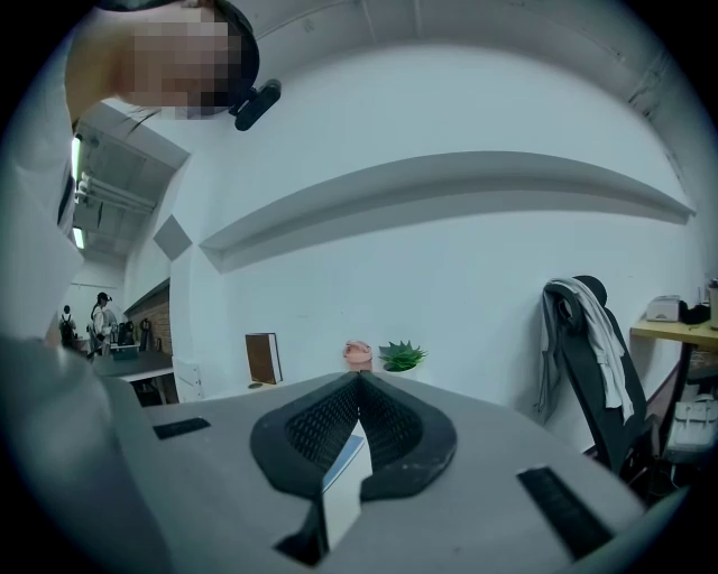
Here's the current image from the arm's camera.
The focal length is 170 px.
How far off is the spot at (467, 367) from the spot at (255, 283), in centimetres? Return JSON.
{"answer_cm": 94.8}
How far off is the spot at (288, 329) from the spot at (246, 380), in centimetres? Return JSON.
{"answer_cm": 43.3}
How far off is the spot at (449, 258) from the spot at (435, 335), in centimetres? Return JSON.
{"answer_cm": 26.3}
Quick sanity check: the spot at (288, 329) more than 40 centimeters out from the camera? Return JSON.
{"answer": true}
